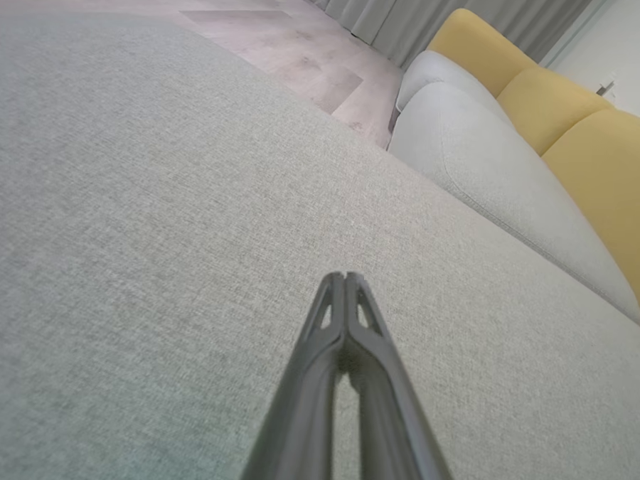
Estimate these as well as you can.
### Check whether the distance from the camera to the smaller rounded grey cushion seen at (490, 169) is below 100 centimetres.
Yep

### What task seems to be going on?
No clear task is visible; the closed gripper is just held over an empty fabric surface.

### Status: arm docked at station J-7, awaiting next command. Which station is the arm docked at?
The arm is docked at station J-7.

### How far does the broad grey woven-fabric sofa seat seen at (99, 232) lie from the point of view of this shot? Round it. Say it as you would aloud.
Fifteen centimetres

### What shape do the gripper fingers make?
They form a narrow, pointed shape that tapers towards the tip.

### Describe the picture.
A closed grey gripper points over a broad grey fabric surface, with grey and yellow cushions, a pale wood-plank floor and grey curtains behind.

